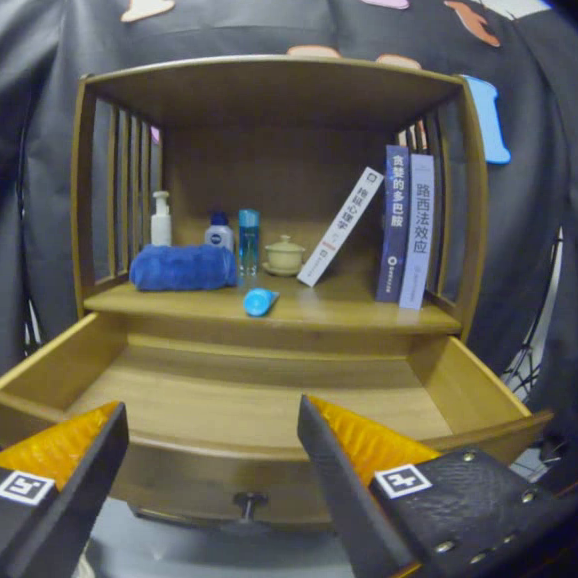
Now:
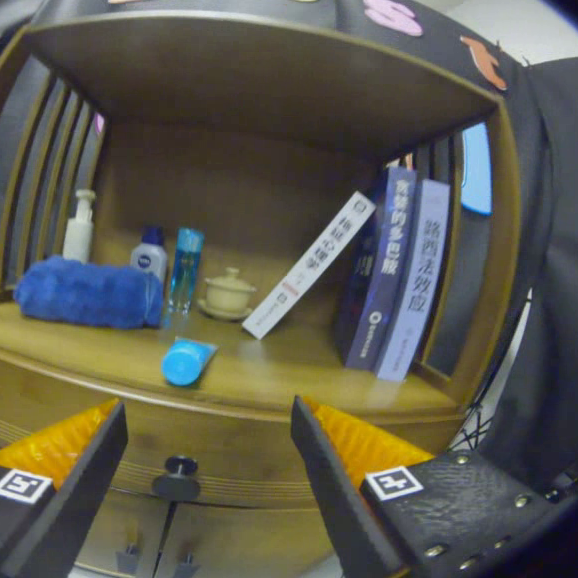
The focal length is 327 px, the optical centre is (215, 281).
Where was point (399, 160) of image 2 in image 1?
[406, 131]
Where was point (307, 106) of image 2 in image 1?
[318, 103]
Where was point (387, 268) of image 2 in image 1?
[395, 222]
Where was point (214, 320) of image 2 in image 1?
[276, 277]
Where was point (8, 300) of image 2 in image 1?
[125, 281]
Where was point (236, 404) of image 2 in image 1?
[297, 327]
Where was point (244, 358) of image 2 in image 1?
[301, 299]
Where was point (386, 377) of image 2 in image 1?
[406, 306]
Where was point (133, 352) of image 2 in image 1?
[224, 300]
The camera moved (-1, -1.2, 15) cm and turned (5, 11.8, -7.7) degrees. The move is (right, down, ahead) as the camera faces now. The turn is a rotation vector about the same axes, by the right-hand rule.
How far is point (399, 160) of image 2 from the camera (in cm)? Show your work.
Same point in image 1: (406, 131)
Lens distortion: too large to triangulate
Depth ≈ 47.6 cm
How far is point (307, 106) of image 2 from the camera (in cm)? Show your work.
Same point in image 1: (318, 103)
Lens distortion: too large to triangulate
Depth ≈ 39.6 cm
